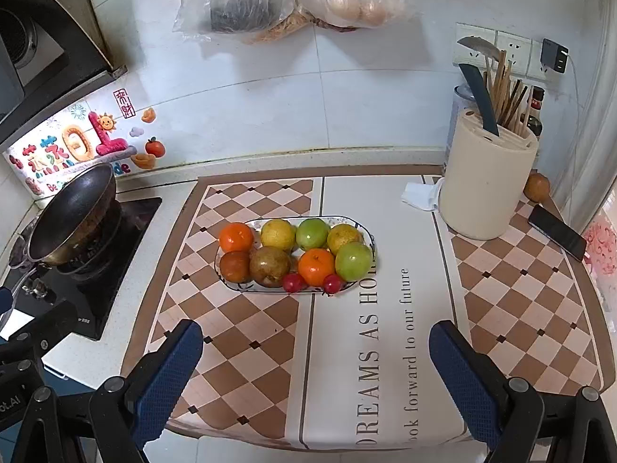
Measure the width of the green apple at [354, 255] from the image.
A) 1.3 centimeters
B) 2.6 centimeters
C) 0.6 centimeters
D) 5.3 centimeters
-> D
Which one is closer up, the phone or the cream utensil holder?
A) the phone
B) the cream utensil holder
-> B
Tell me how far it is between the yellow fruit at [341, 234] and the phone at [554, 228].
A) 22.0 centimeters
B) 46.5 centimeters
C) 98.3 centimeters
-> B
